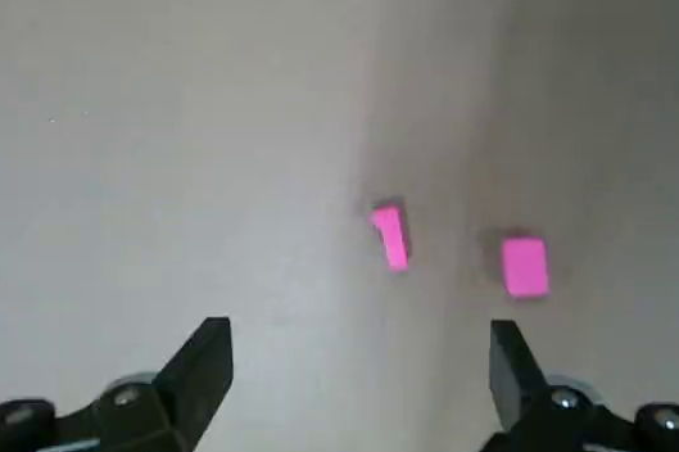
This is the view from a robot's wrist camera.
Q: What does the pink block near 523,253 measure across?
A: 25 mm.
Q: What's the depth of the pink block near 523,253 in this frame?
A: 290 mm.
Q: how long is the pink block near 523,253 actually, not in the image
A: 35 mm.
